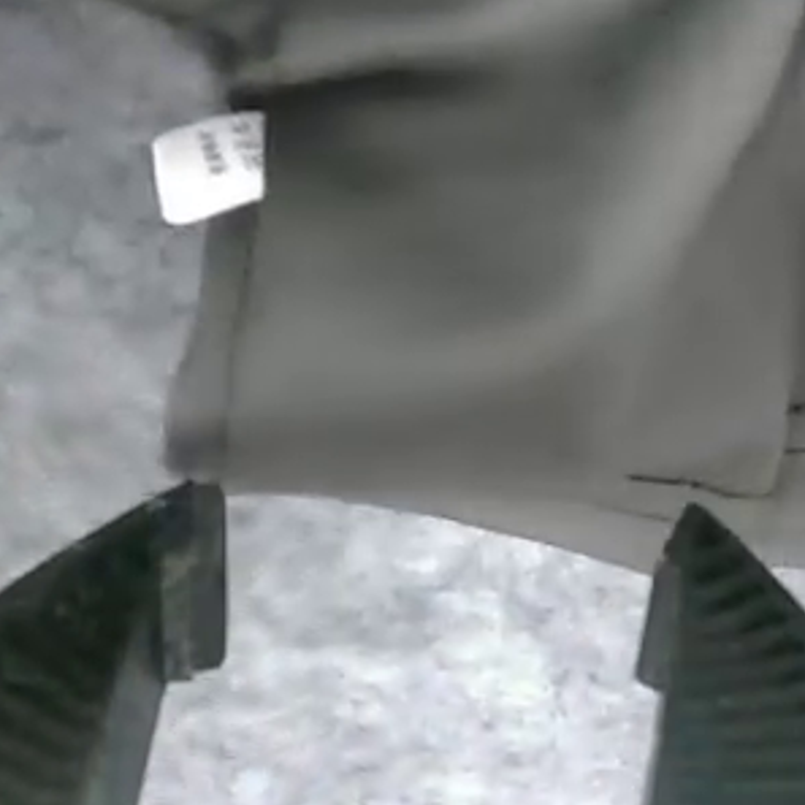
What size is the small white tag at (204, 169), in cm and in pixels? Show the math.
True size ≈ 1.3 cm
Endpoints: (156, 176), (263, 161)
Apparent size = √((263 - 156)² + (176 - 161)²) = 108 px
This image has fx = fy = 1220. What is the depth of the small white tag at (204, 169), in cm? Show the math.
Distance from the camera = focal length × true size / apparent size = 1220 × 1.3 / 108 = 14.7 cm
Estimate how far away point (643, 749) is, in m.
0.182
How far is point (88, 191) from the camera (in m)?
0.153
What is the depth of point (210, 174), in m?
0.150
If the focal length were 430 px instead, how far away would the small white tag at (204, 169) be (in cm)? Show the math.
Distance from the camera = focal length × true size / apparent size = 430 × 1.3 / 108 = 5.2 cm
